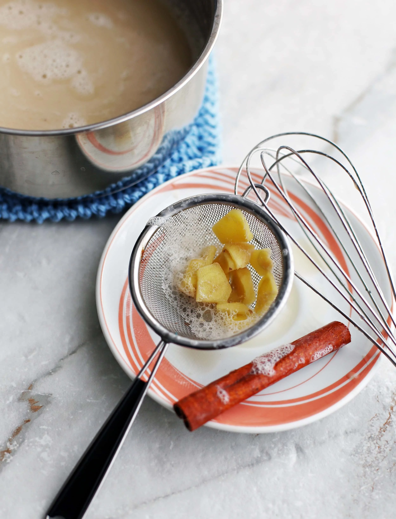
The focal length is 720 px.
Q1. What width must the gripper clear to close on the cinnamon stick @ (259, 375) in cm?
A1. 1.2

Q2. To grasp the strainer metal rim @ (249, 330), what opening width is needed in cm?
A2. 7.2

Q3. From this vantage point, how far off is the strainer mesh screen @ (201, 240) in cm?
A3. 35.0

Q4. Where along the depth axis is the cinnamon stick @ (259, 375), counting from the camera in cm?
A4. 31.2

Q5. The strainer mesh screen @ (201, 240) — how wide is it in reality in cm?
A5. 6.4

